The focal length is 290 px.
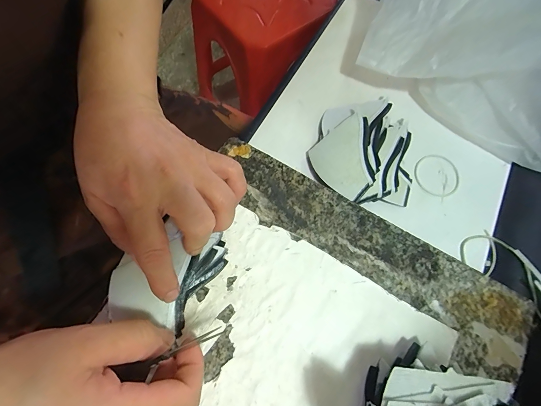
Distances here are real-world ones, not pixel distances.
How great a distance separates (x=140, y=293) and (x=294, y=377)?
0.129 m

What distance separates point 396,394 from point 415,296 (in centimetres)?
8.6

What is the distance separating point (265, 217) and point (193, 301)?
3.52 inches

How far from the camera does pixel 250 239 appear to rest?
25.0 cm

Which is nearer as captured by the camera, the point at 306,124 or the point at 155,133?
the point at 155,133

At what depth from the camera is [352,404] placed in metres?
0.210

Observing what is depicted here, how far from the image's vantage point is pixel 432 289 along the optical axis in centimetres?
24.0

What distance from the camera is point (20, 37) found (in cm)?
17.3

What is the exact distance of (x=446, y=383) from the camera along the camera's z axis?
0.173m

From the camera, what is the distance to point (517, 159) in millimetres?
310

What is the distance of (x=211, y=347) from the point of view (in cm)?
22.1

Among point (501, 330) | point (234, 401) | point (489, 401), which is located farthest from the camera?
point (501, 330)

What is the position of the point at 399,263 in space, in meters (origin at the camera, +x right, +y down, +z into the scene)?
(0.108, 0.051, 0.248)

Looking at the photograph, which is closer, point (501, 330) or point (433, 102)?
point (501, 330)

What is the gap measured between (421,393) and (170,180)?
0.658 ft

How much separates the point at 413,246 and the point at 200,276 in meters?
0.180

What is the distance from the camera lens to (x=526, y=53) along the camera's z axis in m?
0.261

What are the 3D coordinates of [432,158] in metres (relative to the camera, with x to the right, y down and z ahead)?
(0.175, -0.048, 0.318)

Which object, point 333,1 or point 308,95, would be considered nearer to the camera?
point 308,95

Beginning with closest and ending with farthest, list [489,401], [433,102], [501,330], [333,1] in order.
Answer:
[489,401] < [501,330] < [433,102] < [333,1]

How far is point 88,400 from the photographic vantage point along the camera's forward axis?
0.142m

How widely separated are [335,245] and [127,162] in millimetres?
172

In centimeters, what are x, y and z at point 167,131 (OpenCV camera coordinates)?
(-7.8, -5.4, 22.2)
